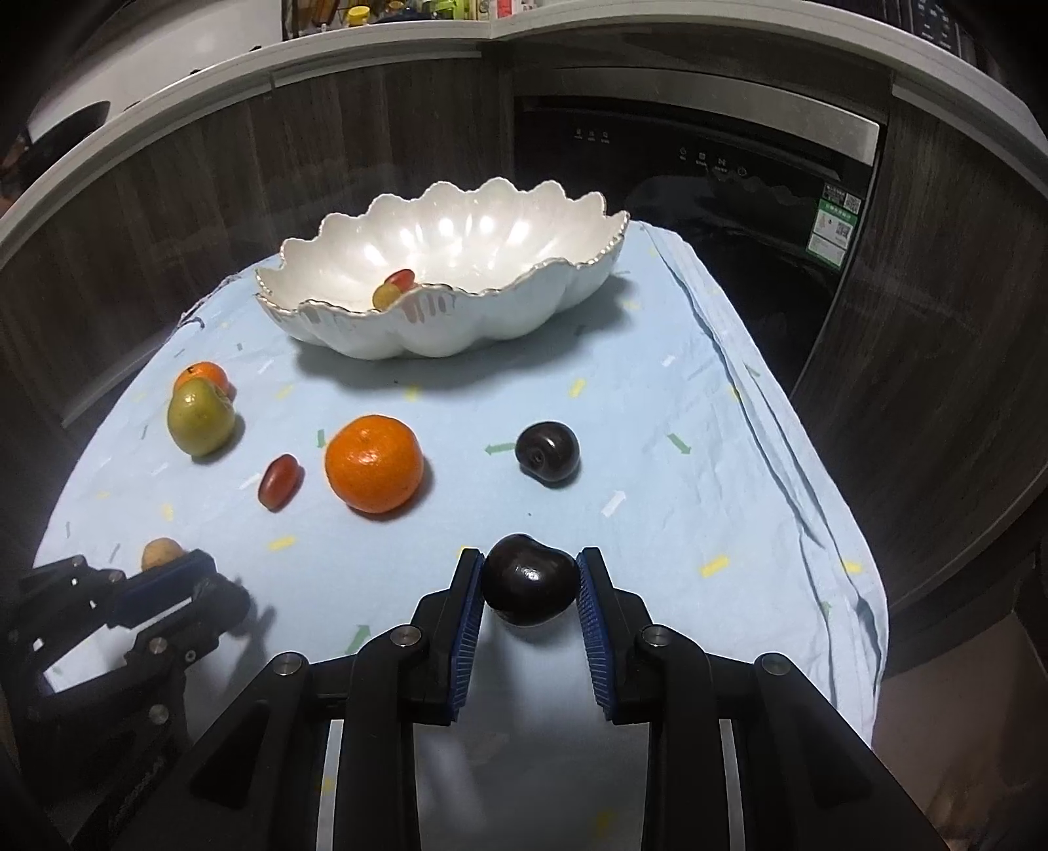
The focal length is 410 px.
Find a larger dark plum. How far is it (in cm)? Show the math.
Pixel: (529, 580)
Opposite edges: (484, 563), (570, 602)
Span in pixels = sqrt((570 - 484)^2 + (602 - 563)^2) = 94 px
Actual span: about 2.7 cm
Distance from the camera = focal length * actual span / span in pixels = 410 * 2.7 / 94 = 11.8 cm
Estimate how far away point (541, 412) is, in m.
0.215
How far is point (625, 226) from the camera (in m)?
0.246
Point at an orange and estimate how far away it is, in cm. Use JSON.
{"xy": [373, 462], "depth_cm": 15.7}
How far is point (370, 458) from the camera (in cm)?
15.7
